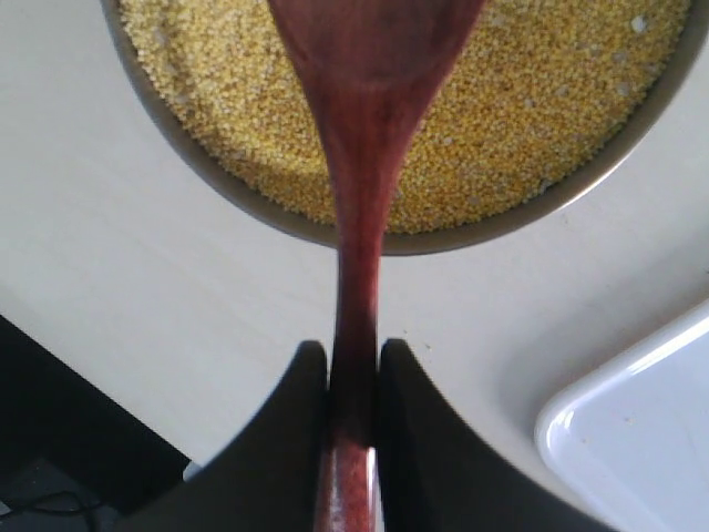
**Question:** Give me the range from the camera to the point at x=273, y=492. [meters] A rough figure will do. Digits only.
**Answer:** 0.07

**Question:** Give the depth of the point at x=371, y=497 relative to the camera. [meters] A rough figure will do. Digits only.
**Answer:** 0.11

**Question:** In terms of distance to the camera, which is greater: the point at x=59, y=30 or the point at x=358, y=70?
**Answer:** point at x=59, y=30

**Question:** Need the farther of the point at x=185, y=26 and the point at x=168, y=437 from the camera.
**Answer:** point at x=168, y=437

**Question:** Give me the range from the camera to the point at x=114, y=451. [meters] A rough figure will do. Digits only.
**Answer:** 0.31

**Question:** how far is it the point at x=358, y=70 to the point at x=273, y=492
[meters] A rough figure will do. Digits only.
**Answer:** 0.07

